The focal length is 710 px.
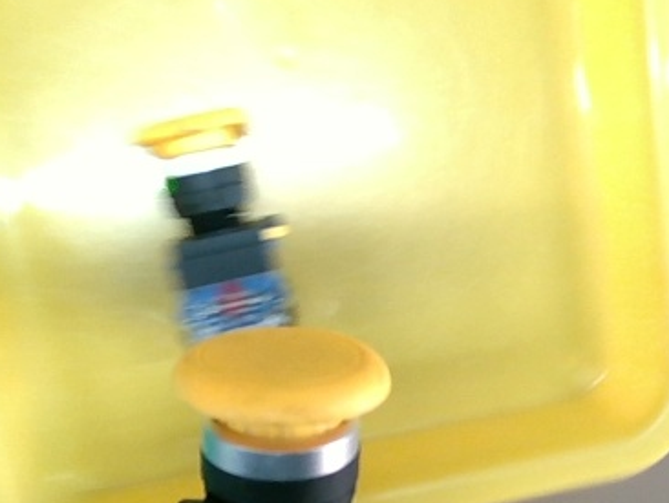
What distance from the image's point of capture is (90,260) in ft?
0.825

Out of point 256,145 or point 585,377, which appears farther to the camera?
point 585,377

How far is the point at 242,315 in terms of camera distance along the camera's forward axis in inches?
9.11

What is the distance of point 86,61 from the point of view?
0.247 metres

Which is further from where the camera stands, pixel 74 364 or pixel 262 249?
pixel 74 364

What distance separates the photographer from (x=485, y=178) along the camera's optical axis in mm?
267

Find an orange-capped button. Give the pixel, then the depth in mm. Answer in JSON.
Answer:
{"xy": [280, 381], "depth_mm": 131}

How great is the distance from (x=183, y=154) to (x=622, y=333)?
0.178 meters

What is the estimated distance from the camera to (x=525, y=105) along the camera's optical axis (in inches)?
10.53

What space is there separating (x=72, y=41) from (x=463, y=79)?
0.137 meters

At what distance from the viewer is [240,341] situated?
0.148m

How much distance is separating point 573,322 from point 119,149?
0.182 metres

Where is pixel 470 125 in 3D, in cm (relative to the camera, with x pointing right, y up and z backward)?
(5.0, 4.6, -26.5)

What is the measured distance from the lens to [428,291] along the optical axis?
268mm

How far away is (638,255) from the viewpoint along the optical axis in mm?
264

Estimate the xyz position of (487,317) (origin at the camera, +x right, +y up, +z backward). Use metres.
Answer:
(0.059, -0.026, -0.271)

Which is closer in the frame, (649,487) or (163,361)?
(163,361)

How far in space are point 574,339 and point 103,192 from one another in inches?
7.33
